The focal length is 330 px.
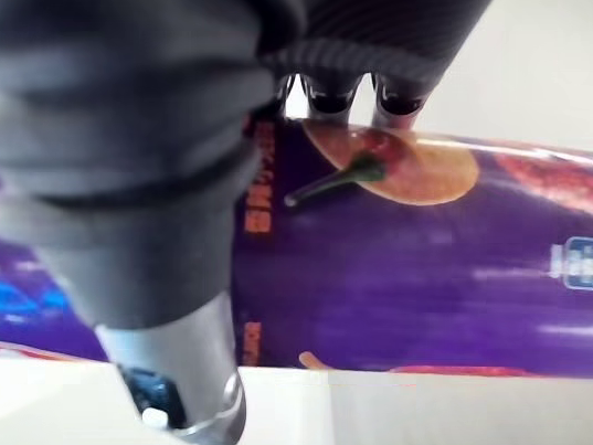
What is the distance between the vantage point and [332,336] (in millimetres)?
87

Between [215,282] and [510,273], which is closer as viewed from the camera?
[215,282]

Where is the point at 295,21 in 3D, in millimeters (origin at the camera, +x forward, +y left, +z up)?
(54, 0, 32)

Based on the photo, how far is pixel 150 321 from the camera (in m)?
0.062

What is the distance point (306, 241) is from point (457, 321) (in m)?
0.045

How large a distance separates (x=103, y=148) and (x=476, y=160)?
92 millimetres

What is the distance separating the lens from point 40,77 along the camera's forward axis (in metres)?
0.039

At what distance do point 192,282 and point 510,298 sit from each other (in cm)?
8.0

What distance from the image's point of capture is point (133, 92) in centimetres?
4.2

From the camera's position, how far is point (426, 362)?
9.1cm

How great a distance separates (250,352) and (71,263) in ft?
0.165

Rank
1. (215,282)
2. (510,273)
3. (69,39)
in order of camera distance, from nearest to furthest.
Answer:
(69,39) < (215,282) < (510,273)

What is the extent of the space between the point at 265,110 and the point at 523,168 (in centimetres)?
7.3

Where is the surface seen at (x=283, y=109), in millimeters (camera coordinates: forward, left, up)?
(102, 4, 34)

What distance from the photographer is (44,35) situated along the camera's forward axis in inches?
1.45

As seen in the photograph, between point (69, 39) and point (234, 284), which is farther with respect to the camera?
point (234, 284)

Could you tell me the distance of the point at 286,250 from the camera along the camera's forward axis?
0.083m

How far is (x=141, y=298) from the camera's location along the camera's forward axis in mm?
59

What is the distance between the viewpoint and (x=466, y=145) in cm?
10.0

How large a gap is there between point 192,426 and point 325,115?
105mm

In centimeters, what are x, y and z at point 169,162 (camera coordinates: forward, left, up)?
(4.9, 1.9, 0.9)

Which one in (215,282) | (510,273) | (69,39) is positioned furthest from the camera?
(510,273)
